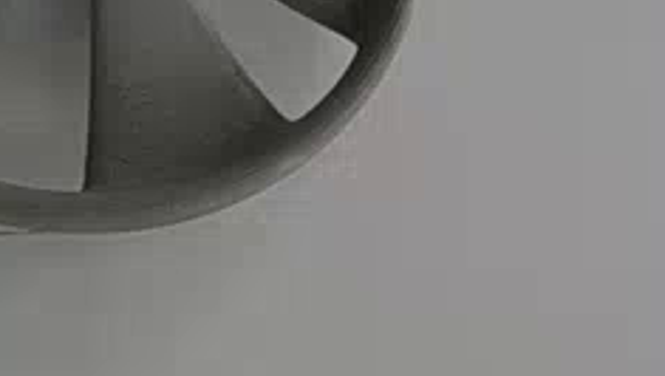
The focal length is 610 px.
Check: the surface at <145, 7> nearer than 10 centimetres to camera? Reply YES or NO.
NO

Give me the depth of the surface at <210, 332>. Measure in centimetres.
roughly 32.2 centimetres

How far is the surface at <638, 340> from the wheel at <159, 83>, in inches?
roughly 11.6 inches

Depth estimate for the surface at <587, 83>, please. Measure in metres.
roughly 0.366 metres

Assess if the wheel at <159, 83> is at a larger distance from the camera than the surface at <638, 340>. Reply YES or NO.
NO

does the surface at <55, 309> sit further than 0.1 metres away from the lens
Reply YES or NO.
YES

